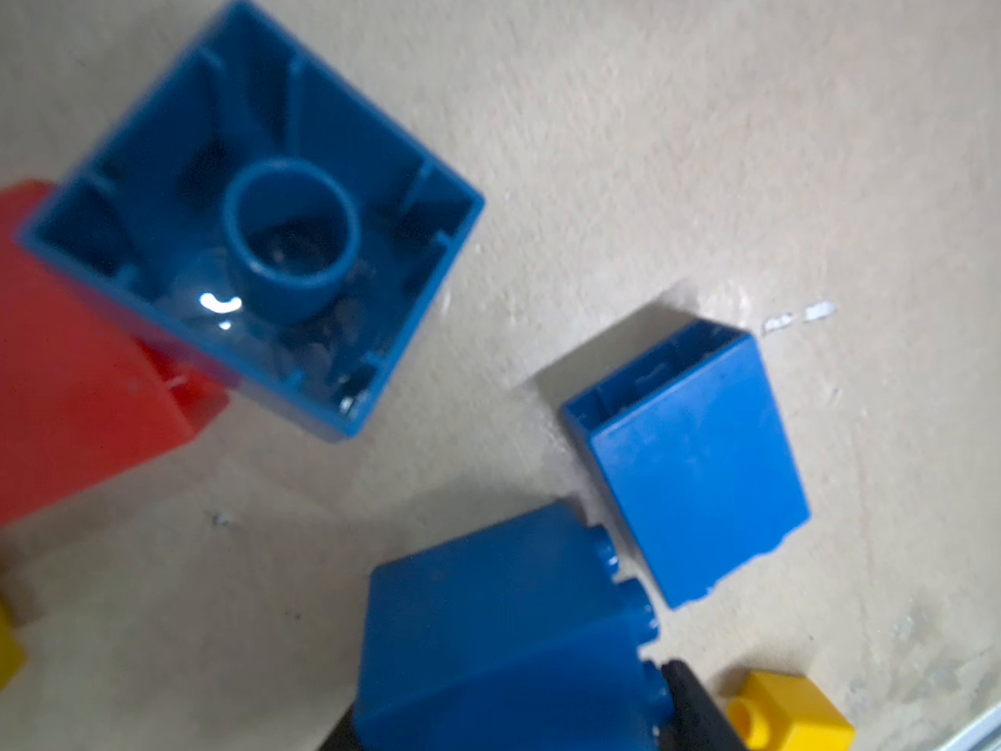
(1) The yellow brick @ <793, 729> would linger in the frame longest under a pan in which direction, right or left?
Solution: Right
(2) Would you be wrong to say the blue lego @ <678, 423> is in neither the centre nor the right of the picture?
Solution: Yes
